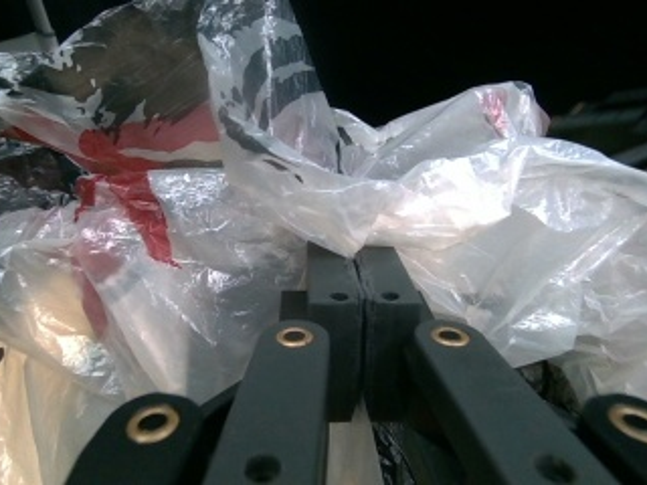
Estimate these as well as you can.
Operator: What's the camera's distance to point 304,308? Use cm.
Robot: 8.8 centimetres.
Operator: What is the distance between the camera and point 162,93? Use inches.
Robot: 6.2 inches.
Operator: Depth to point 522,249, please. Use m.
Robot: 0.114 metres.
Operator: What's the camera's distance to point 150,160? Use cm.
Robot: 16.4 centimetres.
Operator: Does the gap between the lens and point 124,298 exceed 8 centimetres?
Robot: Yes.
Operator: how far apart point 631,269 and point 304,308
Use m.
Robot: 0.088 metres.
